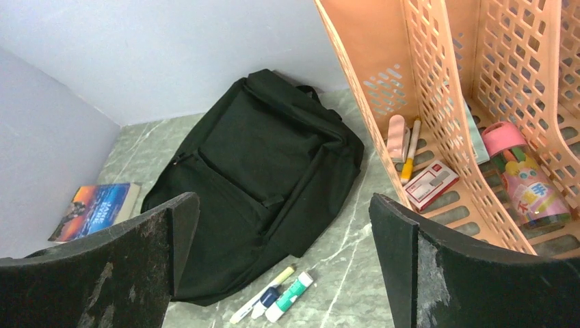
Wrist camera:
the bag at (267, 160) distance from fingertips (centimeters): 33
